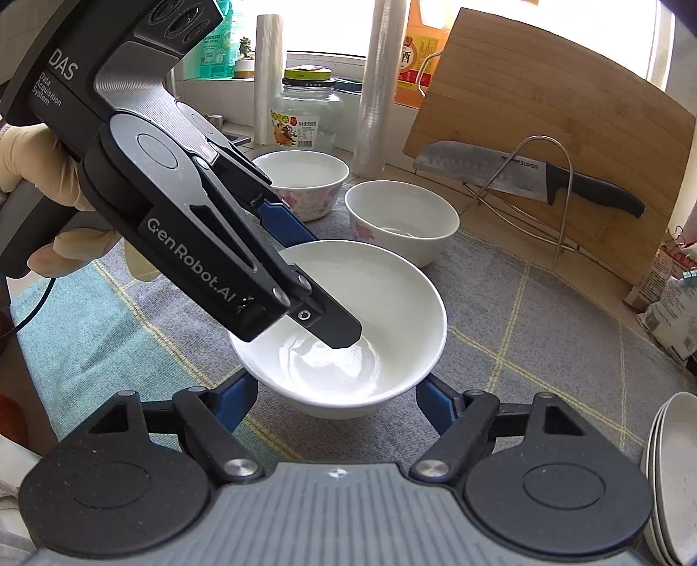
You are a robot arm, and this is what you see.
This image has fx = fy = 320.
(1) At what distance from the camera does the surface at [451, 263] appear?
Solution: 0.317 m
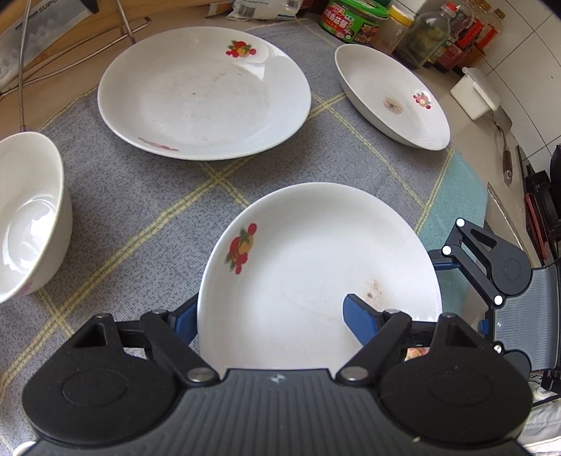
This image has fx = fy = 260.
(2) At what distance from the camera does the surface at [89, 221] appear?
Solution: 0.146 m
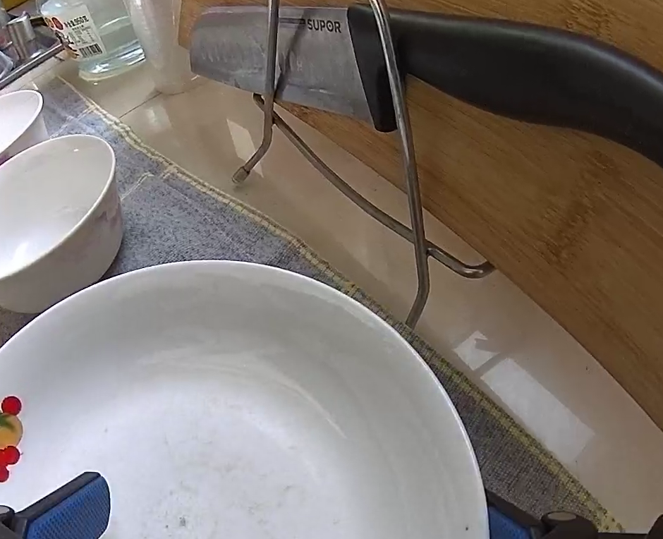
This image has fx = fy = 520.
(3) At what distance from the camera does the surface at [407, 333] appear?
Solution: 0.220 m
